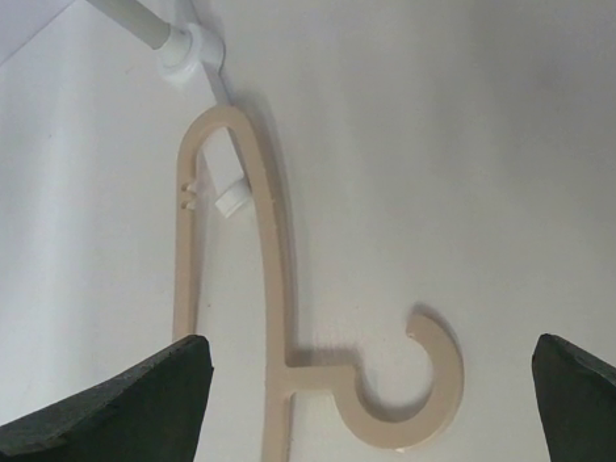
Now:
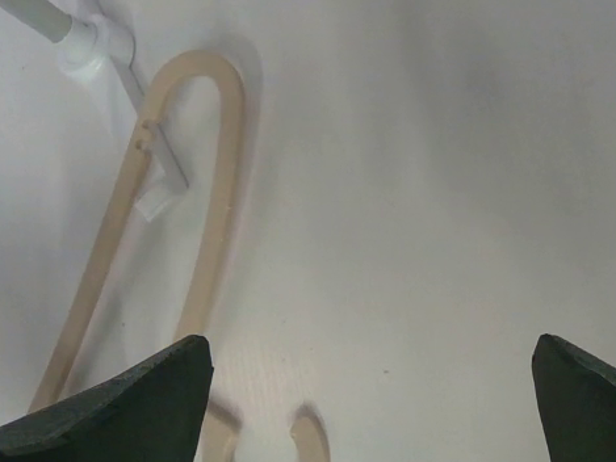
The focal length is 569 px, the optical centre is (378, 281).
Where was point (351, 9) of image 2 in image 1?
[426, 15]
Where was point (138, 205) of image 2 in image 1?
[224, 198]
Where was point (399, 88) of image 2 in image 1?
[470, 90]
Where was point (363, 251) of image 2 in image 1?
[429, 246]
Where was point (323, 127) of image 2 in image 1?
[396, 128]
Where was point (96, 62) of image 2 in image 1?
[190, 67]
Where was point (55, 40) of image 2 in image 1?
[155, 46]
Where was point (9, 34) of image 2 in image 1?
[115, 42]
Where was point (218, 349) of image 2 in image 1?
[291, 334]
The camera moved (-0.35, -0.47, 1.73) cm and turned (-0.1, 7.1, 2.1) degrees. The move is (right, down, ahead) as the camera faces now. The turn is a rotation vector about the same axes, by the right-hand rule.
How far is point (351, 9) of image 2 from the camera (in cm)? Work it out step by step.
Match in image 1: (426, 15)
Lens distortion: small
With the camera's turn undone = (426, 15) rotated by (0.1, -7.1, -2.1) degrees = (346, 14)
Shift in x = 346 - 351 = -5 px, too small to triangulate
Estimated depth ≈ 36.9 cm
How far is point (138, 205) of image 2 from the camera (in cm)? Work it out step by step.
Match in image 1: (224, 198)
Lens distortion: small
With the camera's turn undone = (224, 198) rotated by (0.1, -7.1, -2.1) degrees = (142, 201)
Shift in x = 142 - 138 = 4 px, too small to triangulate
Estimated depth ≈ 38.4 cm
